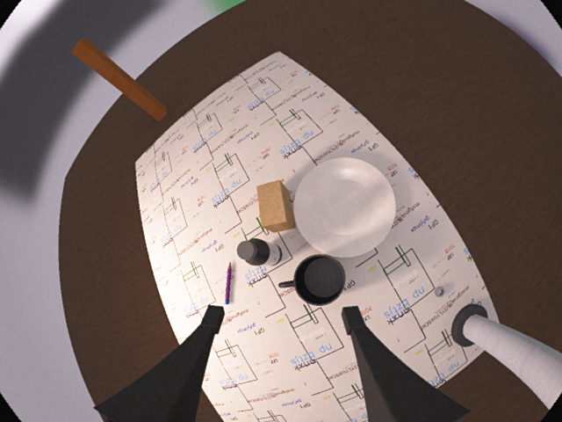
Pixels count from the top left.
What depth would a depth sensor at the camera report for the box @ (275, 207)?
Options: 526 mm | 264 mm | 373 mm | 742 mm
373 mm
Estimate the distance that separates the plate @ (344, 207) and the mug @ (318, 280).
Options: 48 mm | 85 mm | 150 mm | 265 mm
150 mm
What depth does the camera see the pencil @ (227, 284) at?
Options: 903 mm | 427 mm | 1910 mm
427 mm
